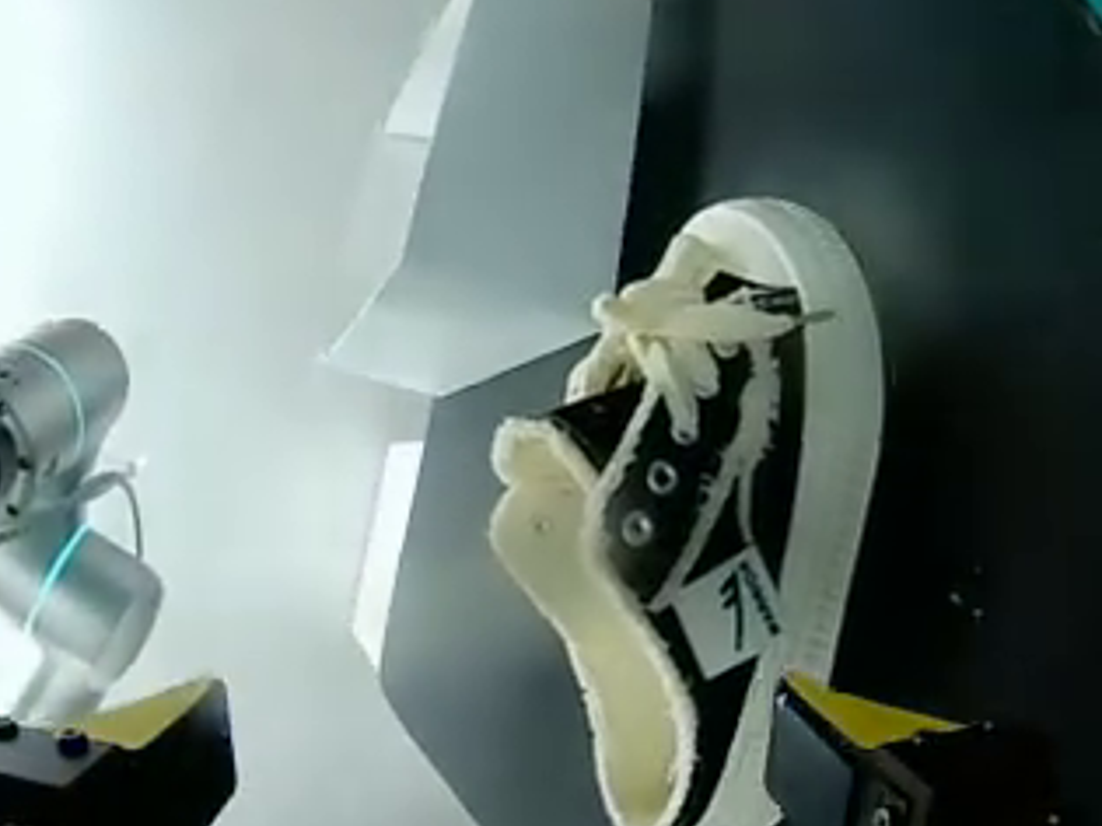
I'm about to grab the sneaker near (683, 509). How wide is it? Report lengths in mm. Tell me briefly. Just about 132 millimeters.
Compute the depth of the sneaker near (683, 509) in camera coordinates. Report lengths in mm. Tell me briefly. Depth: 228 millimeters.
